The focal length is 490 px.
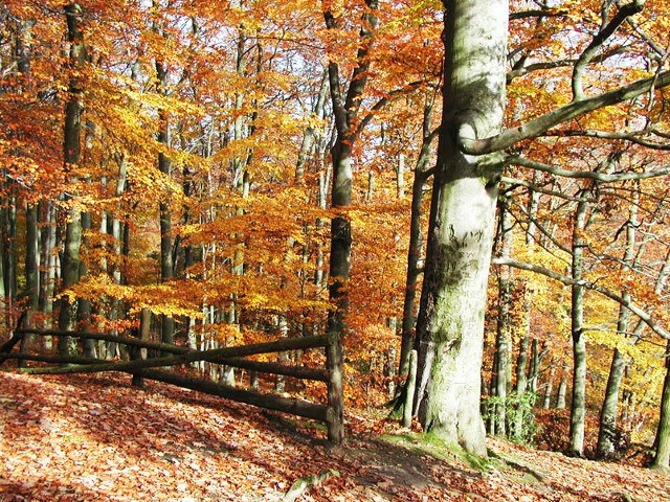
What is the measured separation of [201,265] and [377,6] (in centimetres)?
815

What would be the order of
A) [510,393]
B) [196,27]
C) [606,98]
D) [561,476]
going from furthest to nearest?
[196,27], [510,393], [561,476], [606,98]

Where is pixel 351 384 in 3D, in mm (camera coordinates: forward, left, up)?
(15531, -517, -4249)

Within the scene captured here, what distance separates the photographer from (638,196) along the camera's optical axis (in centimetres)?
1382

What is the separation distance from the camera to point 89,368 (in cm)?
839

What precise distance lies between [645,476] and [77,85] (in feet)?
51.4

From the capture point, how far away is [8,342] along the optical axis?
392 inches

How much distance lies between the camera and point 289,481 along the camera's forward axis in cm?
484

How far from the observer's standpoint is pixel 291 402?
6383mm

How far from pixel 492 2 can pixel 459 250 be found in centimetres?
333

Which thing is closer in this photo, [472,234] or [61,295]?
[472,234]

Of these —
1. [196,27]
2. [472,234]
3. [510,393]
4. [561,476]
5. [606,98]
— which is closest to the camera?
[606,98]

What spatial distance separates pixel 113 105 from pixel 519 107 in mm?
11192

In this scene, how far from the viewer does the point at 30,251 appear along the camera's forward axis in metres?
18.6

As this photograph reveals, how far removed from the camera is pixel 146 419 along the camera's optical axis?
6.12 m

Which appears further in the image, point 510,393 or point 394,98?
point 510,393

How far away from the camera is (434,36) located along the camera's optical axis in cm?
1108

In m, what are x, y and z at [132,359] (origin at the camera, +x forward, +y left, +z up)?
(8.59, 3.57, -1.91)

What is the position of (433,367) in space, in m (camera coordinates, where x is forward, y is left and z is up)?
(6.66, -1.35, -1.59)

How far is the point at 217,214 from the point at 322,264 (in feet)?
29.6

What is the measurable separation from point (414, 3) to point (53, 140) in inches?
535

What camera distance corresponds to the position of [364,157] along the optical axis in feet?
76.0

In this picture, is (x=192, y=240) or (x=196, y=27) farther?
(x=196, y=27)
